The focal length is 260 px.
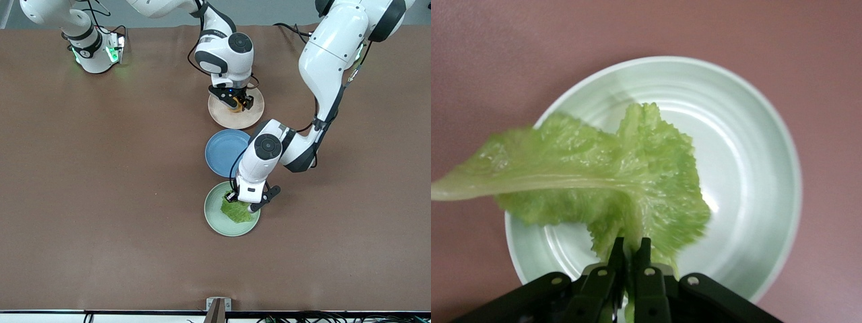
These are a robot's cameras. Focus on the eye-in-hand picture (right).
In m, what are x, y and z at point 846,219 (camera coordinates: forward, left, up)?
(0.239, -0.183, -0.051)

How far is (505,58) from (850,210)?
30.4 centimetres

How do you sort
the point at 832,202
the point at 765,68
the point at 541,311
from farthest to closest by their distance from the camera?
the point at 832,202 > the point at 765,68 > the point at 541,311

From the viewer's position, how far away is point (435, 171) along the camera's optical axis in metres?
0.158

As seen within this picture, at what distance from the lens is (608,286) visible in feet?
0.351

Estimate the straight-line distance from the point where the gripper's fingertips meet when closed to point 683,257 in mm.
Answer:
52

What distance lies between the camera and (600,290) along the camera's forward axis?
0.103 metres

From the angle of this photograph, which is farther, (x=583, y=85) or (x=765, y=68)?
(x=765, y=68)

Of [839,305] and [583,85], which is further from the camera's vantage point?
[839,305]

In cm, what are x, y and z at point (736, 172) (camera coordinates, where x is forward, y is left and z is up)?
(19.7, -6.6, -0.6)

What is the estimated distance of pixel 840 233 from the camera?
240mm

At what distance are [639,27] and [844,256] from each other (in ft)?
0.889

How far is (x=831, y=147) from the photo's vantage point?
0.224 meters

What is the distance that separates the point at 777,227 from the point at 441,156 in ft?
0.797

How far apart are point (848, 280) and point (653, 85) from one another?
0.865 ft

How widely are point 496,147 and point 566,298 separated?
9.7cm

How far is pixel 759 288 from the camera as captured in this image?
21.4cm

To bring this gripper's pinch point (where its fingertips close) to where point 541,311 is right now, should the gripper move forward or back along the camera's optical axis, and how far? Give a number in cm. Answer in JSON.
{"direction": "back", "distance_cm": 6.4}

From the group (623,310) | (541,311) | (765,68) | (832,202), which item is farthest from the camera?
(832,202)

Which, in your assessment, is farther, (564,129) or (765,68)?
(765,68)

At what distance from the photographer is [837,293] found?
250 millimetres

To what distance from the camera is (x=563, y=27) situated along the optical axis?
0.163m

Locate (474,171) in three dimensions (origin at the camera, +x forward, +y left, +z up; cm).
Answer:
(15.3, 10.3, -0.4)

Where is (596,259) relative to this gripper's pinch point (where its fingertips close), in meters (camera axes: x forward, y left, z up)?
(0.015, 0.026, -0.003)

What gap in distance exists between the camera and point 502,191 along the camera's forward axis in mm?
146

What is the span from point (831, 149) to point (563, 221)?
0.226 meters

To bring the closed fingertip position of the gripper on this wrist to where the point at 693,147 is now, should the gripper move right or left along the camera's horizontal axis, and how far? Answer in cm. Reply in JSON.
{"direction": "right", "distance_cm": 4.2}
